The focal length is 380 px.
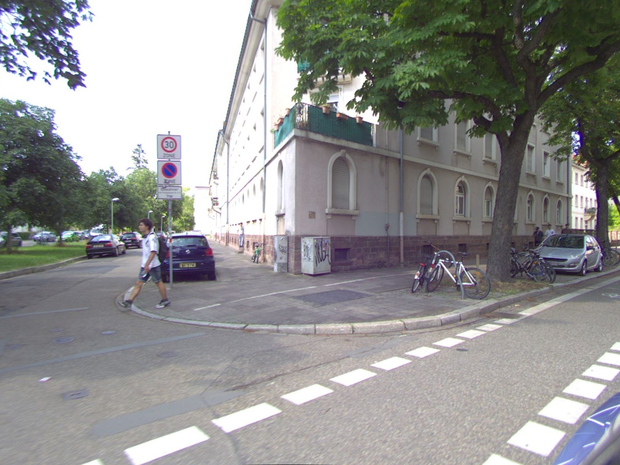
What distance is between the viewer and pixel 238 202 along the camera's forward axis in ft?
89.3

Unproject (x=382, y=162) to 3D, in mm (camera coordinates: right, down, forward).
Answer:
(2620, -2430, 14024)

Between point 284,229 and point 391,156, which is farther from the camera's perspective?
point 391,156

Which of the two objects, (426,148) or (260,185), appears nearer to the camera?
(426,148)

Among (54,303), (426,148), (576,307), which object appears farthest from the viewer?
(426,148)

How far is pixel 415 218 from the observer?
15.5 metres

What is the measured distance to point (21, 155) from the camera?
24807 mm

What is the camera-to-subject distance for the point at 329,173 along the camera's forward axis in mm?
12057

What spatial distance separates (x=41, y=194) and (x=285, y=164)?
17.9 m

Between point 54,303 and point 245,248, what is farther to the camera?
point 245,248

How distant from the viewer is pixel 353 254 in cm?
1285

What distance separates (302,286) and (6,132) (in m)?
23.0

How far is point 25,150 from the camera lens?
20655 mm

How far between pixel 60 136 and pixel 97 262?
34.8 feet

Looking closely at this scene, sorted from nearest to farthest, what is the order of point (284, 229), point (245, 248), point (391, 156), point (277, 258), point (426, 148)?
point (277, 258) → point (284, 229) → point (391, 156) → point (426, 148) → point (245, 248)

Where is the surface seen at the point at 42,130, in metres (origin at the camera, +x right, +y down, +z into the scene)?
(-17.98, -6.62, 24.95)

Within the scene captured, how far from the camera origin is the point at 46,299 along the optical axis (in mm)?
7989

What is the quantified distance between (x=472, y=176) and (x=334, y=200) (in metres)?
9.57

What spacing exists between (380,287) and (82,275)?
9641 millimetres

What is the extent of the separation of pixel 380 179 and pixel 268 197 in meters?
4.62

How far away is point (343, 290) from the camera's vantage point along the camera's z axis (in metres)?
8.93

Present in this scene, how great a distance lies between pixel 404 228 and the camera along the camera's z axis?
14.7m

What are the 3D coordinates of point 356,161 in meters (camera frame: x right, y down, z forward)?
(1.56, -2.30, 13.01)
